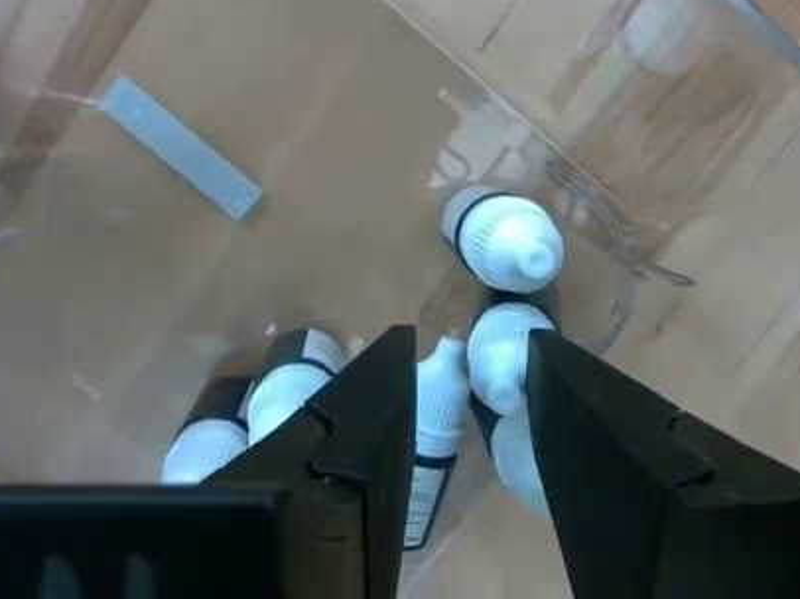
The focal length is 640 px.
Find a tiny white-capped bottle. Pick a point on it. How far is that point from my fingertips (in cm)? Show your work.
Where the fingertips would meet: at (484, 361), depth ≈ 11.0 cm
Tiny white-capped bottle: at (501, 233), depth ≈ 11.2 cm
Forward = object depth - fingertip depth = 11.2 - 11.0 = 0.2 cm
Right of the fingertips ≈ 0.3 cm
Down from the fingertips ≈ -2.2 cm
Total distance = √(forward² + right² + down²) = √(0.2² + 0.3² + (-2.2)²) = 2.2 cm
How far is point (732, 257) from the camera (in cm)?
16.7
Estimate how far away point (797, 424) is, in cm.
17.7
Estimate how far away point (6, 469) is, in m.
0.15
